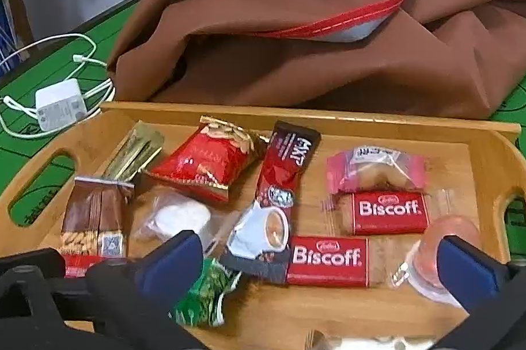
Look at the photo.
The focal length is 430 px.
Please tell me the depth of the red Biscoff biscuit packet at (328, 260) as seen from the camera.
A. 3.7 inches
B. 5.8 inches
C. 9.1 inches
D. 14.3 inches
C.
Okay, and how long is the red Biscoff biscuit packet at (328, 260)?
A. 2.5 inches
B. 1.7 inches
B.
